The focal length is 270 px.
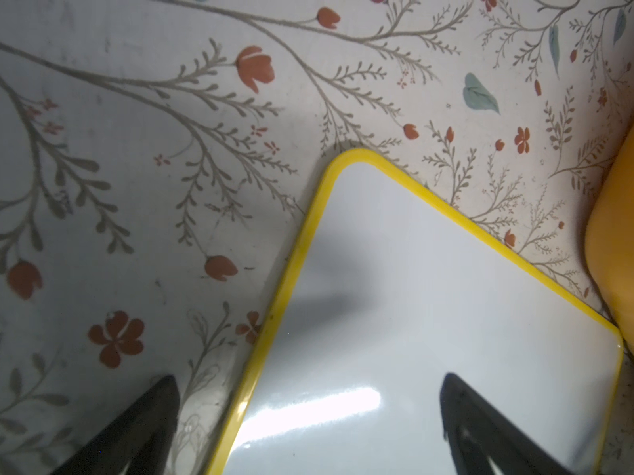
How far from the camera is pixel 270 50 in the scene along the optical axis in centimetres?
10.6

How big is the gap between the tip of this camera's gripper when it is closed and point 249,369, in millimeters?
26

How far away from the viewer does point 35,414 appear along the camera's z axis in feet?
0.26

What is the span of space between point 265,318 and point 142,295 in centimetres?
4.5

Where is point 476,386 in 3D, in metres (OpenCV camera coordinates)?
(0.095, 0.083, 0.162)

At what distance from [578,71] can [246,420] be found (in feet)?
0.97

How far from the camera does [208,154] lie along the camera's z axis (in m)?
0.10

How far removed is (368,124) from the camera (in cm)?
12.7

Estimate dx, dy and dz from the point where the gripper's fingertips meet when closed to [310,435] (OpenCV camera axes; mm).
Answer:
(0, 32, 23)

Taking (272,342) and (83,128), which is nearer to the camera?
(83,128)

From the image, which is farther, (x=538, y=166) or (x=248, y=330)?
(x=538, y=166)

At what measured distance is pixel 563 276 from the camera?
0.655 feet

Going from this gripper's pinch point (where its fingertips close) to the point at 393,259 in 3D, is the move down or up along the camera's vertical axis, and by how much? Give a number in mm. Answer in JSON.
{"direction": "up", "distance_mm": 40}

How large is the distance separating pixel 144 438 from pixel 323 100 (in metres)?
0.13

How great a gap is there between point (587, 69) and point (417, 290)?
0.698ft

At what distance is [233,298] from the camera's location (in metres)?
0.10

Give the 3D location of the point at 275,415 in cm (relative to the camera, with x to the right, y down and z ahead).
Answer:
(-1.8, 7.0, 11.1)

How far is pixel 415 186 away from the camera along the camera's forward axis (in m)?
0.14

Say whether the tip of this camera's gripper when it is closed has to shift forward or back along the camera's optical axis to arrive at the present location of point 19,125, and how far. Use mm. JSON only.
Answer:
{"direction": "back", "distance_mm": 20}

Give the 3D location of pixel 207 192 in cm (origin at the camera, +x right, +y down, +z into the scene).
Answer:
(-4.1, -1.6, 9.8)

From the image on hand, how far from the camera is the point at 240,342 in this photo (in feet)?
0.34

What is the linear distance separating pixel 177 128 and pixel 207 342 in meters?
0.07

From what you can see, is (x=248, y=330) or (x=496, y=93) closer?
(x=248, y=330)

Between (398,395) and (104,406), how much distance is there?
12.6 cm

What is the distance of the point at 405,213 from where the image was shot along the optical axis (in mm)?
136
